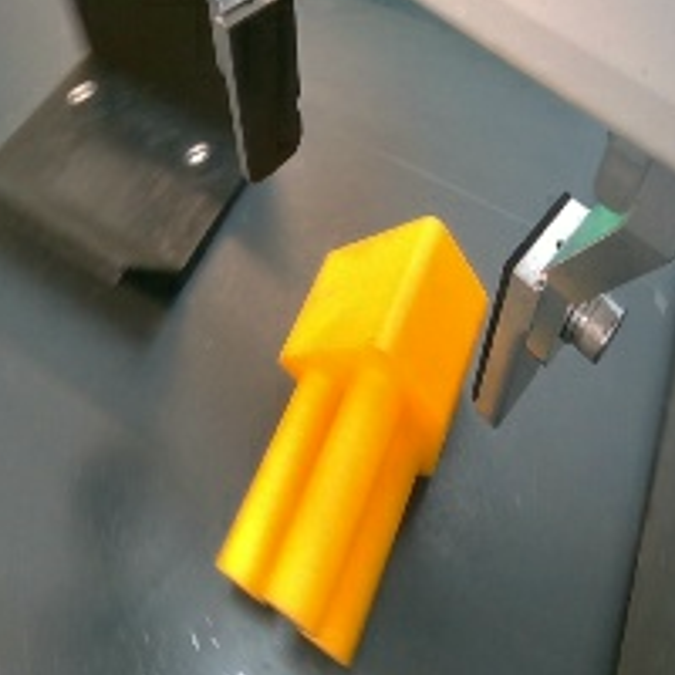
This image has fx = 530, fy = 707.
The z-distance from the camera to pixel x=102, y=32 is 0.282 m.
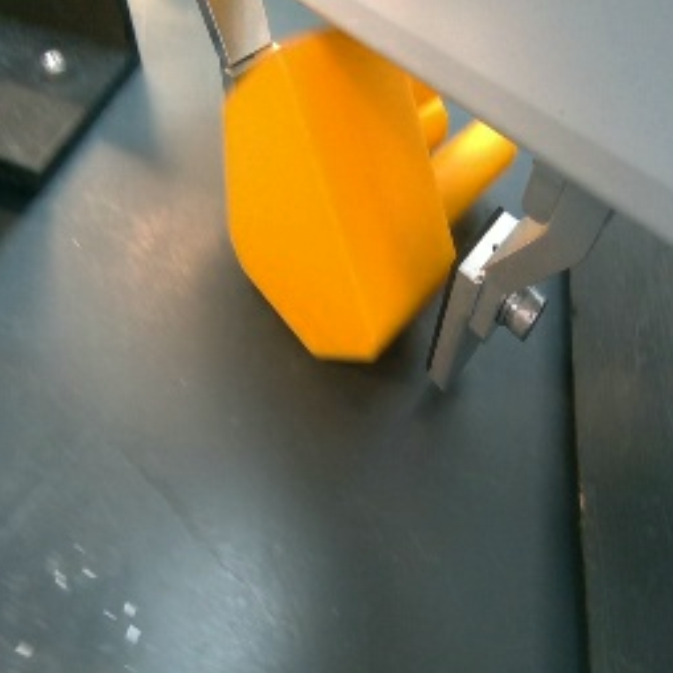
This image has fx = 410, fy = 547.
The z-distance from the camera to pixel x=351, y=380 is 0.136 m.
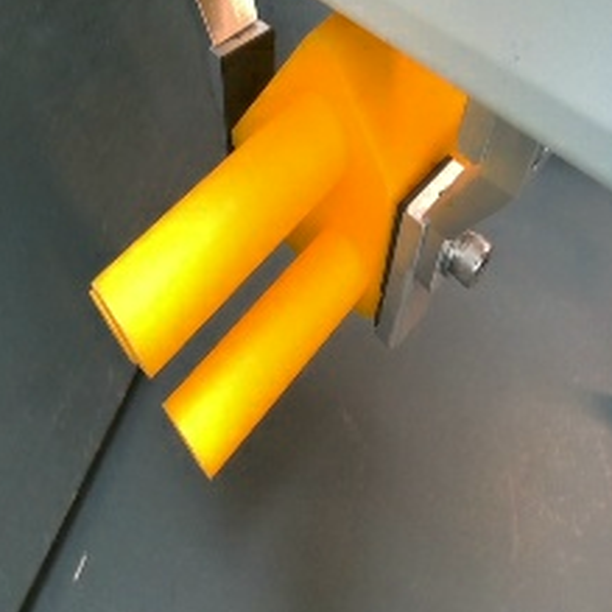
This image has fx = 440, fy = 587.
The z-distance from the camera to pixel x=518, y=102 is 0.064 m.
